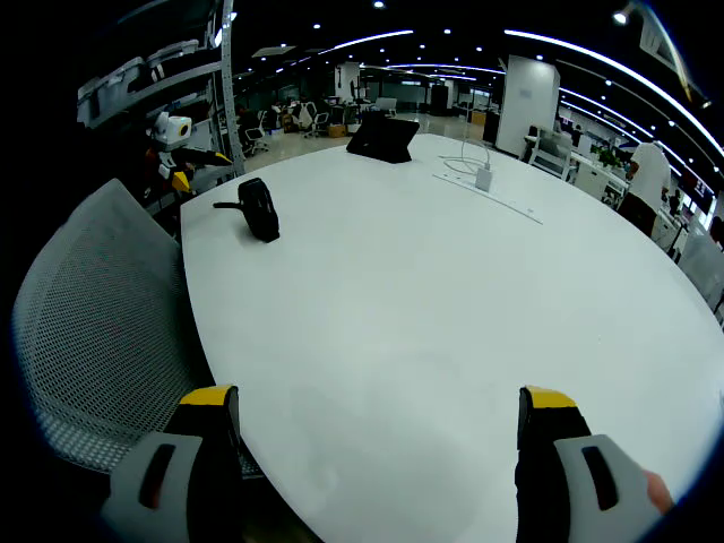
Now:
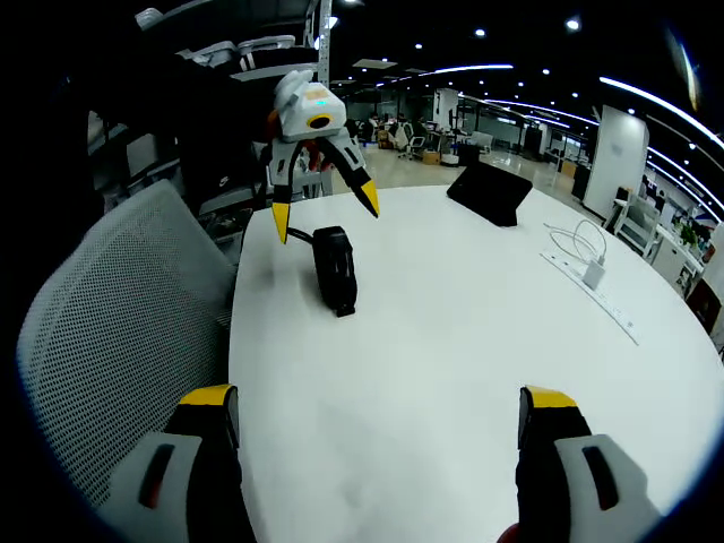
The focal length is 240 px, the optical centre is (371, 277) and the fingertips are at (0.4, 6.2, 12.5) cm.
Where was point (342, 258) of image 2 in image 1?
[262, 196]
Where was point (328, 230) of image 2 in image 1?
[248, 181]
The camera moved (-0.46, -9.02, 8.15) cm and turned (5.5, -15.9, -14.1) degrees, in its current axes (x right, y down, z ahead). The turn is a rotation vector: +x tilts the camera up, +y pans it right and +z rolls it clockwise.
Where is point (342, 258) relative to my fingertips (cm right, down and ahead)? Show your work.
Same point in image 1: (262, 196)
Lens distortion: too large to triangulate
Depth by eye ~ 27.6 cm
Right of the camera = (x - centre x) * depth / focal length = (342 - 371) * 27.6 / 240 = -3.3 cm
Down from the camera = (y - centre y) * depth / focal length = (258 - 277) * 27.6 / 240 = -2.2 cm
Offset = (right, down, depth) - fingertips = (-3.3, -2.2, 27.6) - (0.4, 6.2, 12.5) = (-3.7, -8.4, 15.1) cm
Would the fingertips close on that exact spot? no
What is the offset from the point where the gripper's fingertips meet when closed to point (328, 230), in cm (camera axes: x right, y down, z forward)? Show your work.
Same point in image 1: (248, 181)
Lens distortion: too large to triangulate
Depth by eye ~ 29.7 cm
Right of the camera ~ -5.4 cm
Down from the camera ~ -6.0 cm
Offset = (right, down, depth) - fingertips = (-5.4, -6.0, 29.7) - (0.4, 6.2, 12.5) = (-5.8, -12.2, 17.2) cm
Would the fingertips close on that exact spot? no
